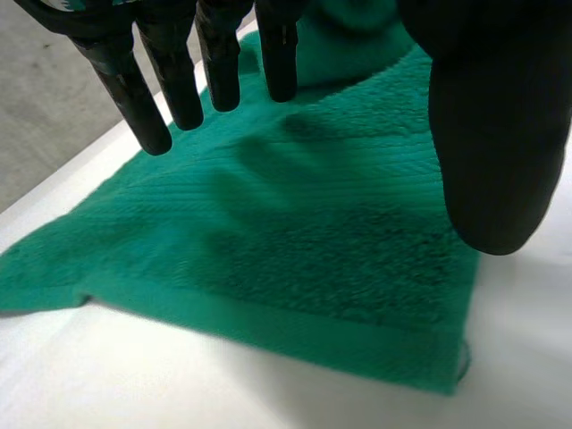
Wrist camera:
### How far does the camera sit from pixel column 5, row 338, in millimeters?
229 millimeters.

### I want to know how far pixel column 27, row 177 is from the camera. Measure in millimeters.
625 millimeters.

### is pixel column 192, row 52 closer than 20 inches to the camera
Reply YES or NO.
NO.

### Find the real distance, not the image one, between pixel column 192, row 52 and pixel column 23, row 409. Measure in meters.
0.781 meters.

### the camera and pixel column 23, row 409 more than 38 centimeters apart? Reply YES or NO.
NO.

